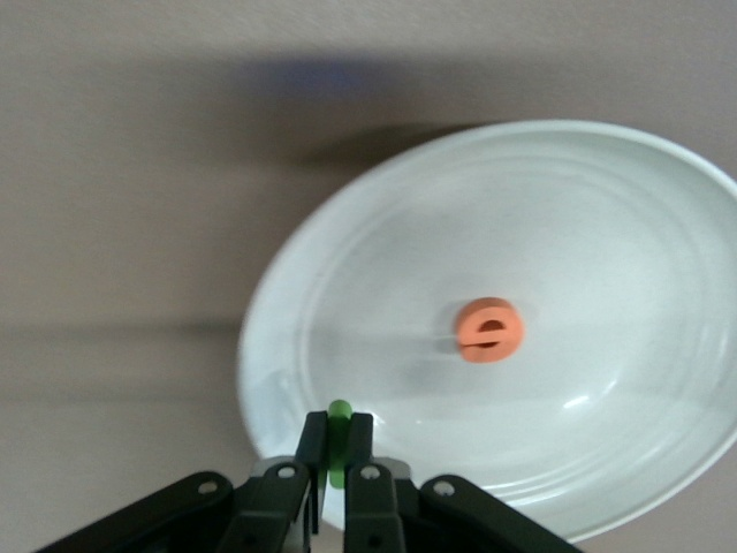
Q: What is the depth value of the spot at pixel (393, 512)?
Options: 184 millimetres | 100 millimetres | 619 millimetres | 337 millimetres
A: 100 millimetres
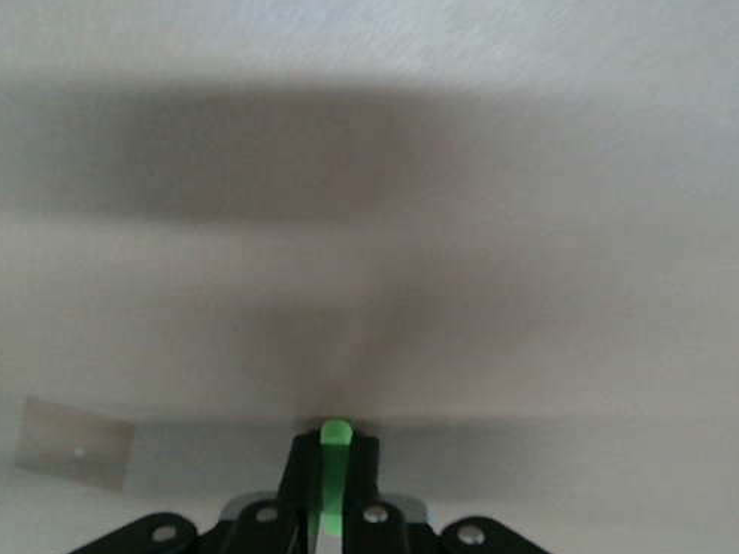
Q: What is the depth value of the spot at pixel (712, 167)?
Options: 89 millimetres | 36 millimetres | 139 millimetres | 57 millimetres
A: 139 millimetres
